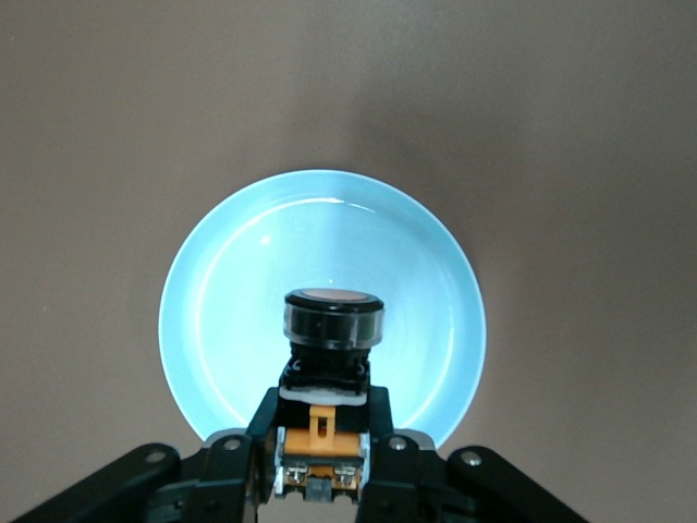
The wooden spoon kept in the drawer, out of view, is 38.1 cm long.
Tell me how far into the scene point (71, 138) sits, measured from the camera. Tell me briefly. Answer: The distance between the lens and point (71, 138) is 10.1in.
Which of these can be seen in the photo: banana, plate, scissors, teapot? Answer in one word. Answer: Plate
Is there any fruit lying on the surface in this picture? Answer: No, there isn't any fruit on the surface.
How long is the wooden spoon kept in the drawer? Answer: 38.1 cm long
Which one is less deep in the scene, point (209, 473) or point (86, 262)? Answer in a sentence. Answer: Of the two, point (209, 473) and point (86, 262), the one nearest the camera is point (209, 473).
Which is closer to where the photo was taken from, point (368, 328) or the blue plate seen at (219, 317)? Answer in a sentence. Answer: Of point (368, 328) and the blue plate seen at (219, 317), nearest the camera position is point (368, 328).
If I'm looking through this camera, how far away is point (71, 362)? Answer in a sentence. Answer: From where the picture was taken, point (71, 362) is about 10.5in away.
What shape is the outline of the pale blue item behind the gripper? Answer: Its outline is round.
